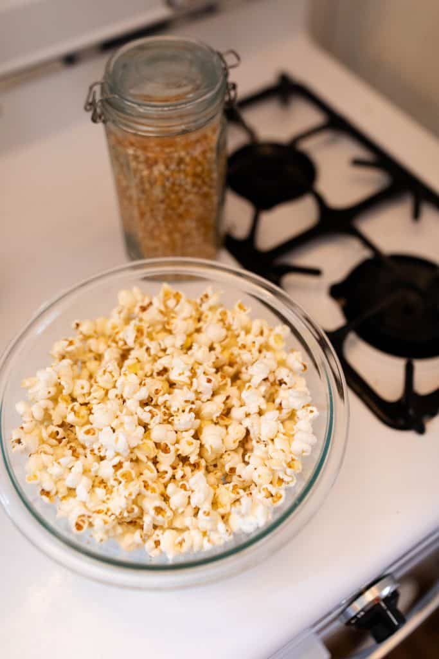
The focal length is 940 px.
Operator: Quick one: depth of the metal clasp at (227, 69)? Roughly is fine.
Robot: 75 cm.
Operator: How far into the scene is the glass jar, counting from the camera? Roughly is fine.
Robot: 73 cm.
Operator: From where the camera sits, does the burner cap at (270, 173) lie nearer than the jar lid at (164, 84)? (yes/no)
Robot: No.
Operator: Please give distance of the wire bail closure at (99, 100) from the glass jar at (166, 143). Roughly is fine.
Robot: 6 cm.
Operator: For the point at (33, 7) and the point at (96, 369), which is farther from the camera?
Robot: The point at (33, 7).
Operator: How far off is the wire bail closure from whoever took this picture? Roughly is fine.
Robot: 73 cm.
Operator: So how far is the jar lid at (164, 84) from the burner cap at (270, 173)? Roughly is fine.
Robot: 21 cm.
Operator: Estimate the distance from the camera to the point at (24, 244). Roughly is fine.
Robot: 85 cm.
